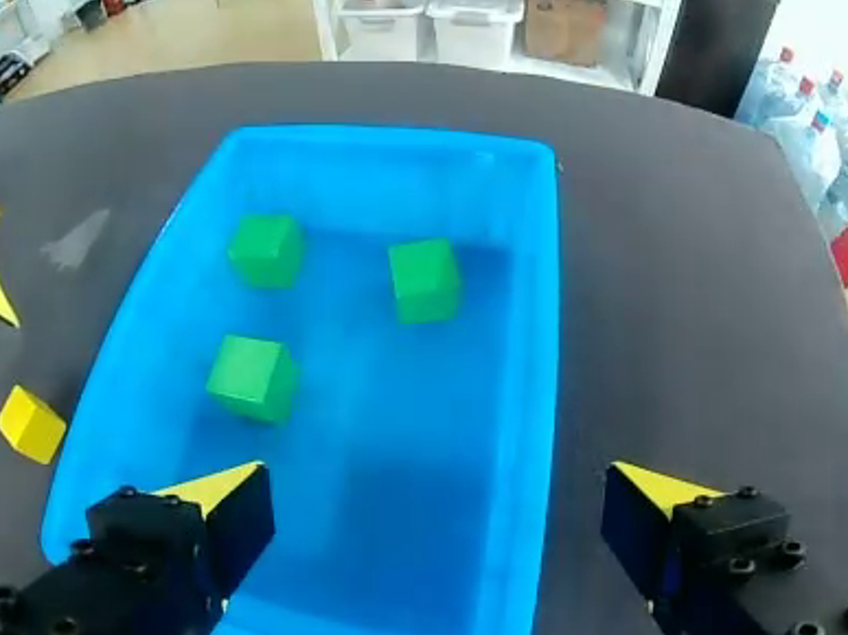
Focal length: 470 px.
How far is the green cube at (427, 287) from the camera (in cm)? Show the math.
Physical size: about 3.9 cm
Edge pixels: (420, 241), (433, 321)
Apparent size = sqrt((433 - 420)^2 + (321 - 241)^2) = 81 px
Depth = focal length * physical size / apparent size = 470 * 3.9 / 81 = 22.6 cm
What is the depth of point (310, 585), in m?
0.164
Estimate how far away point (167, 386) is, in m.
0.185
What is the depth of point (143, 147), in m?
0.330
